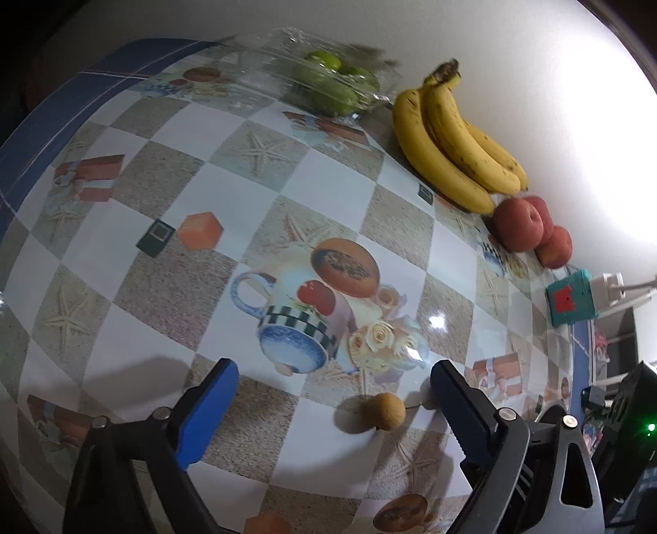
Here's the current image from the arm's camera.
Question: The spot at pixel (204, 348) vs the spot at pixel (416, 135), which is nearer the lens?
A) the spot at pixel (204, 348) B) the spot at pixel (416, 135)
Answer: A) the spot at pixel (204, 348)

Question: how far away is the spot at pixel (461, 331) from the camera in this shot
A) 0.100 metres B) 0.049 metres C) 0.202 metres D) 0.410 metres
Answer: C) 0.202 metres

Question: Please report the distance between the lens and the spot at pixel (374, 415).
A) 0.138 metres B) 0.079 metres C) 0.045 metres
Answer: A) 0.138 metres

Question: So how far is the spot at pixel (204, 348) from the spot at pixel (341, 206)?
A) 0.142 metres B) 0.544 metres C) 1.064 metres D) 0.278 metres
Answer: A) 0.142 metres

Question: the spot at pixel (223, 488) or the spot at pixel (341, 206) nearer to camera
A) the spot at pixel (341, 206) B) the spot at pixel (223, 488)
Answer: B) the spot at pixel (223, 488)

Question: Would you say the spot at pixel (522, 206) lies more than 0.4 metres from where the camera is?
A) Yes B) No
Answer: B) No

